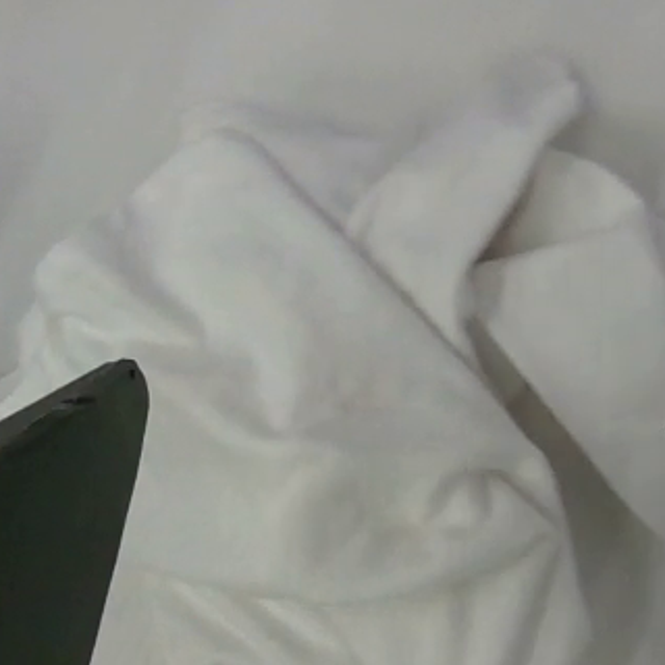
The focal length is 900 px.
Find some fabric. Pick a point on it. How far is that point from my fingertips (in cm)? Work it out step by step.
Where the fingertips would meet: pixel (406, 381), depth ≈ 14.9 cm
Fabric: pixel (354, 296), depth ≈ 26.6 cm
Ahead = object depth - fingertip depth = 26.6 - 14.9 = 11.7 cm
Right of the fingertips ≈ -1.6 cm
Down from the fingertips ≈ -1.2 cm
Total distance = √(ahead² + right² + down²) = √(11.7² + (-1.6)² + (-1.2)²) = 11.9 cm
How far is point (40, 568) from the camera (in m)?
0.11
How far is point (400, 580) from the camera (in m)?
0.23
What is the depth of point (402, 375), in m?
0.26
